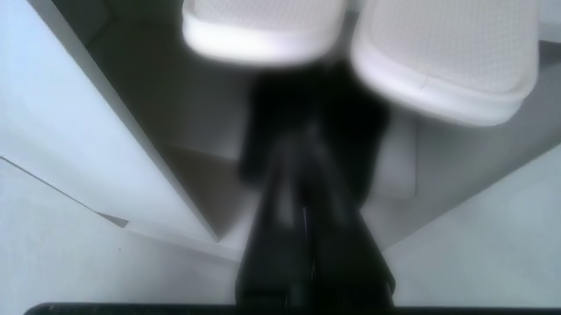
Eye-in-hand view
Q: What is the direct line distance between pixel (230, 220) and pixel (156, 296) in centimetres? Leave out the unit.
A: 22.8
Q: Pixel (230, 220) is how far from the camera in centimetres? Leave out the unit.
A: 52.7
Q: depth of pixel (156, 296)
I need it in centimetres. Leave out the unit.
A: 56.4
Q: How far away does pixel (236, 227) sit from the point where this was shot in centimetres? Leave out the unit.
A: 51.8
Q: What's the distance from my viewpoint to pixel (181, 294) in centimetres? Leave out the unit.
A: 55.8
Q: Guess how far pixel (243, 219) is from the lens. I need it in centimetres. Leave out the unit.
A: 52.9
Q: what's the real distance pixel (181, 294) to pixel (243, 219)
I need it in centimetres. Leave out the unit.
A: 20.3
